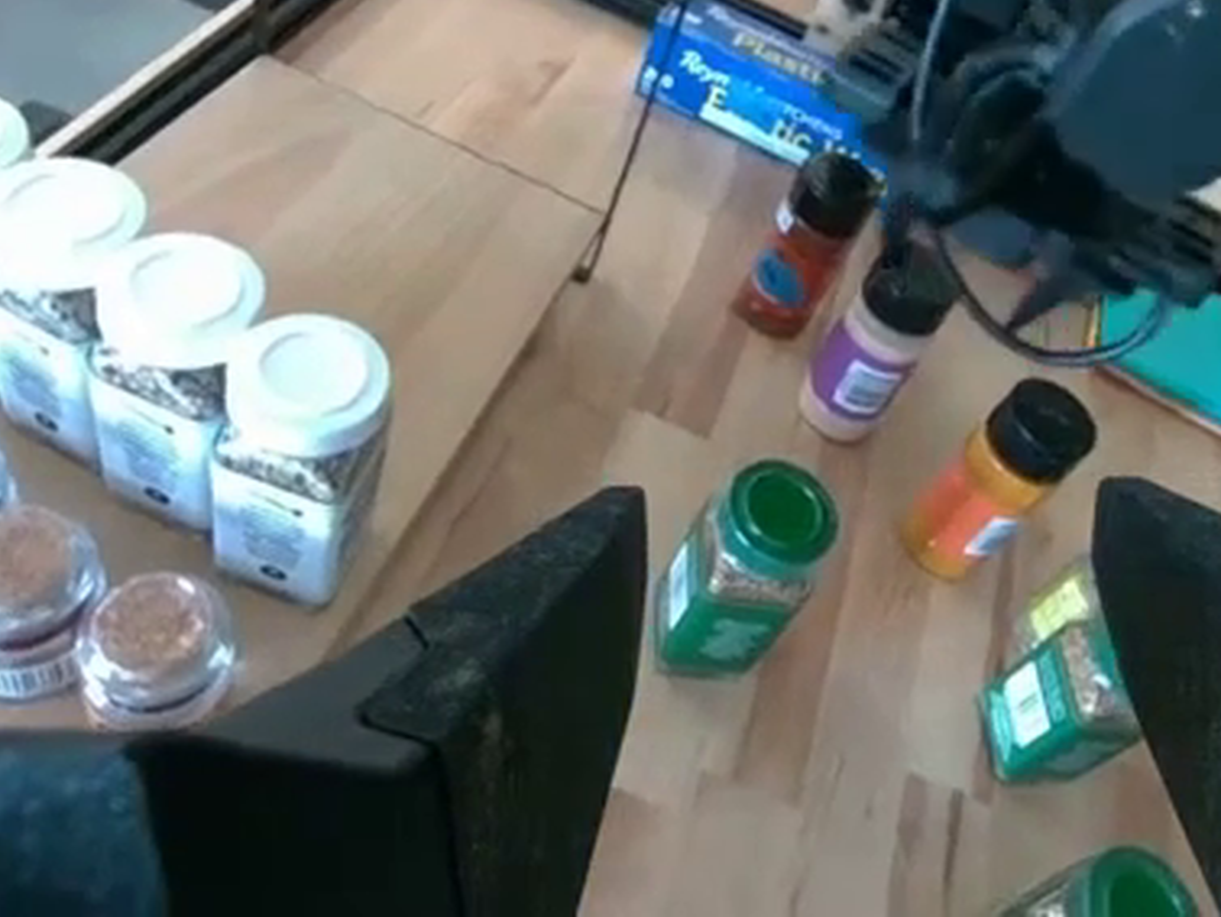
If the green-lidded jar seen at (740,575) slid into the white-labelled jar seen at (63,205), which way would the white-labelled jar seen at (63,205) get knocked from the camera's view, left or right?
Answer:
left
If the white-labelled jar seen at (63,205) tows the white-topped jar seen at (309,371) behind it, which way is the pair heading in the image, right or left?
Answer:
left
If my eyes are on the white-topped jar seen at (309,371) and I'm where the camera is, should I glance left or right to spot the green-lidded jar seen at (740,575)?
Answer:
right
